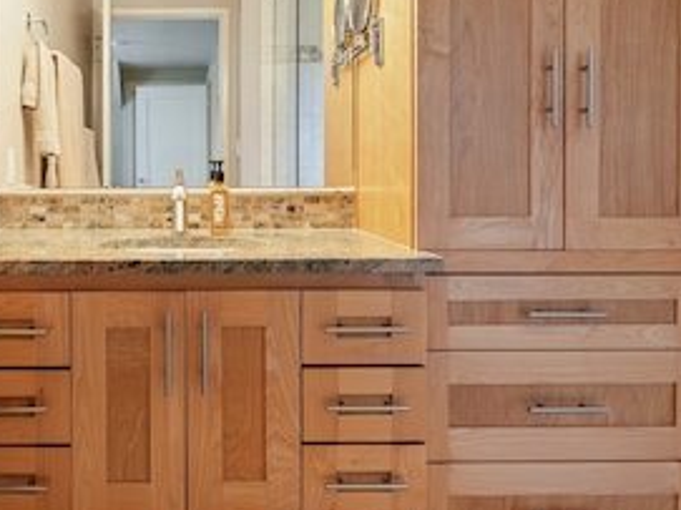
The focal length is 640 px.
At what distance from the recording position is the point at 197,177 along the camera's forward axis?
6.62ft

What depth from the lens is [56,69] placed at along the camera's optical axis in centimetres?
183

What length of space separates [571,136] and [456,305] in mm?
499

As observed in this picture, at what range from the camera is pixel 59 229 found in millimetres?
1880

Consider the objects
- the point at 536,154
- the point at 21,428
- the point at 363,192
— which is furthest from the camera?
the point at 363,192

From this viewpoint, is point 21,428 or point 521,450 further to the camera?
point 521,450

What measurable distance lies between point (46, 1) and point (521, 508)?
1.92 m

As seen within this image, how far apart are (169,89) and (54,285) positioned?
2.88 feet

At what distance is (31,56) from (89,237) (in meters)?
0.61

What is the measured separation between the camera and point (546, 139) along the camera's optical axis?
171 cm

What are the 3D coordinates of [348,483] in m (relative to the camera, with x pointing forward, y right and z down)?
(1.56, -0.01, 0.49)

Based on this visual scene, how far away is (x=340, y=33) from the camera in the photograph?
203cm

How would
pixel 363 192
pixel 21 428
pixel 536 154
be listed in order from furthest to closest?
pixel 363 192
pixel 536 154
pixel 21 428

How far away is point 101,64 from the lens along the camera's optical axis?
6.23 ft

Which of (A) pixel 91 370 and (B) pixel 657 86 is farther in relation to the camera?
(B) pixel 657 86

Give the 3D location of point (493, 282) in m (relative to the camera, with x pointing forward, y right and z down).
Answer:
(1.73, 0.34, 0.05)

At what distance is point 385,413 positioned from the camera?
61.3 inches

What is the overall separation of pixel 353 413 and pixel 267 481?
24cm

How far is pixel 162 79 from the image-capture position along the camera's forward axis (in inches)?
77.1

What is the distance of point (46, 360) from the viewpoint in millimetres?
1351

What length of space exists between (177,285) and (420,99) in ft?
2.45

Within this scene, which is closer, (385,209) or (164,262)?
(164,262)

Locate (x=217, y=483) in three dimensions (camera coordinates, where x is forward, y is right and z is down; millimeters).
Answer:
(1491, -291, 500)
